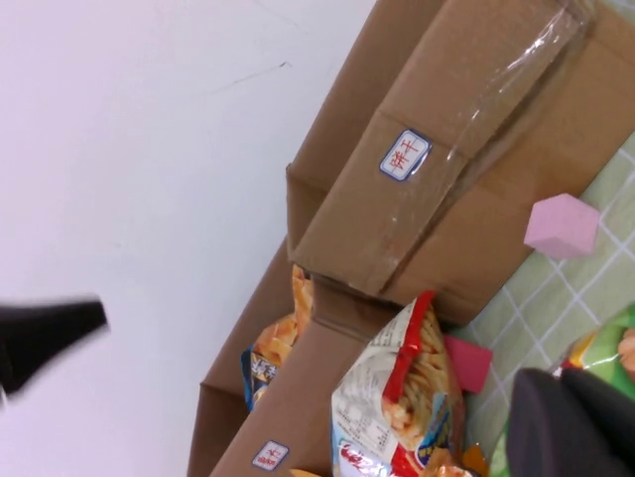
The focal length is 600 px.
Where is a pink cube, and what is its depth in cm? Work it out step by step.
Location: (563, 224)
Edge pixels: (555, 258), (571, 196)
Size in the image = √((571 − 555)² + (258 − 196)²) = 64 px
Real size ≈ 5.3 cm
Distance from the camera = focal length × real size ÷ size in the image = 600 × 5.3 ÷ 64 = 49.7 cm
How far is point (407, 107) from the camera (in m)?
0.43
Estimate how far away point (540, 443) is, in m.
0.09
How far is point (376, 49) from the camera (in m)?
0.60
